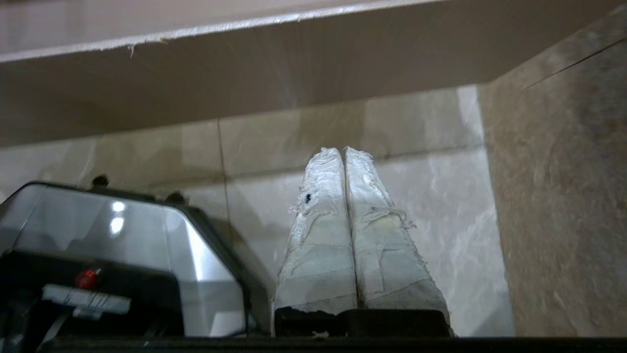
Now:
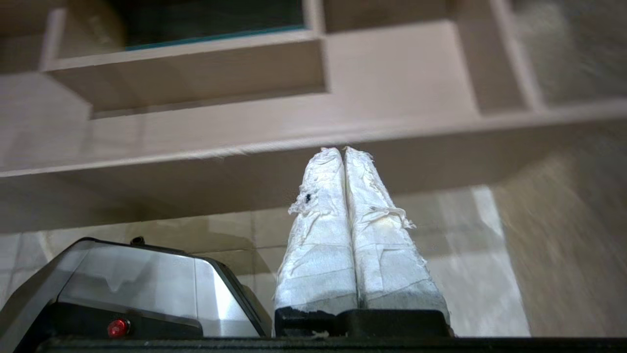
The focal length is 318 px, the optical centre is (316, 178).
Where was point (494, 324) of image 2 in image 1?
[468, 240]
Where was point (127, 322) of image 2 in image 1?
[97, 272]
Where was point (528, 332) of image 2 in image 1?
[499, 248]
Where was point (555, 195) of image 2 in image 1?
[550, 117]
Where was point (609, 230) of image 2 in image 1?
[601, 158]
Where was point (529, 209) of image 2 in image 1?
[519, 129]
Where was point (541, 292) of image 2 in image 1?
[517, 212]
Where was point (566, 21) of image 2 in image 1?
out of view
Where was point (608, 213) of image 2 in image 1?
[604, 140]
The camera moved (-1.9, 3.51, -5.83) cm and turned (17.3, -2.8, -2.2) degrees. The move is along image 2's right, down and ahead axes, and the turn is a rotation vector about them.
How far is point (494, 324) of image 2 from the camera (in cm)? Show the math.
In image 1: (468, 240)
Lens distortion: small
Without the rotation = (468, 240) rotated by (-17.3, 2.8, 2.2) degrees = (503, 360)
Shift in y = 360 − 324 = 36 px
Pixels from centre = 360 − 178 = 182 px
Depth = (focal length × move down − pixels from centre × move ahead) / shift = (318 × 3.51 − 182 × (-5.83)) / 36 = (1116.18 − (-1061.06)) / 36 = 2177.24 / 36 = 60.5 cm
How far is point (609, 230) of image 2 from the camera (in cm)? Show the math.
In image 1: (601, 158)
Lens distortion: small
Without the rotation = (601, 158) rotated by (-17.3, 2.8, 2.2) degrees = (639, 269)
Shift in y = 269 − 230 = 39 px
Pixels from centre = 269 − 178 = 91 px
Depth = (focal length × move down − pixels from centre × move ahead) / shift = (318 × 3.51 − 91 × (-5.83)) / 39 = (1116.18 − (-530.53)) / 39 = 1646.71 / 39 = 42.2 cm
